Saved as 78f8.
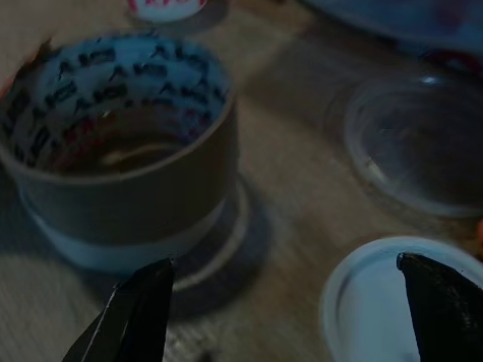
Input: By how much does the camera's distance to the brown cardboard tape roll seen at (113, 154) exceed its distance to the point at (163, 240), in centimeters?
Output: 5.1 cm
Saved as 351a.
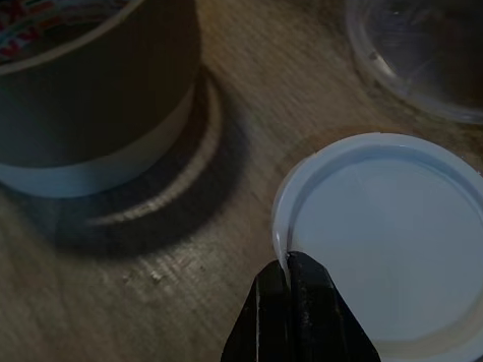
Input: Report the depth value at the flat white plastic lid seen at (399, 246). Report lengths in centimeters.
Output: 12.1 cm
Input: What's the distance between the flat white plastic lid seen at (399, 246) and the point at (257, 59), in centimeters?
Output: 8.4 cm
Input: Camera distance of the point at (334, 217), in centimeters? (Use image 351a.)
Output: 12.1 cm
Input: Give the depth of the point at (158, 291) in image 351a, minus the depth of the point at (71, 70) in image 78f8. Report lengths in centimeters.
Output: -3.9 cm
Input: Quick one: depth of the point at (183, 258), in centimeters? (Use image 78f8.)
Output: 15.8 cm
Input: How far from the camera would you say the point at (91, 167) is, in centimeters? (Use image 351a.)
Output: 11.6 cm
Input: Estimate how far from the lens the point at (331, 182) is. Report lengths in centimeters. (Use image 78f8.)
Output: 18.1 cm
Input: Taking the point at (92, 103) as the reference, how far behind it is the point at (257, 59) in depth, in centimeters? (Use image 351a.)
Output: 5.6 cm
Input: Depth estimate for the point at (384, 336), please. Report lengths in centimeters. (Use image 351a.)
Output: 10.5 cm
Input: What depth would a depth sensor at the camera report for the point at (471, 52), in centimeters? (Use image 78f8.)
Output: 21.3 cm
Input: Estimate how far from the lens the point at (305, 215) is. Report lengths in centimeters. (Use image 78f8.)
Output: 17.1 cm
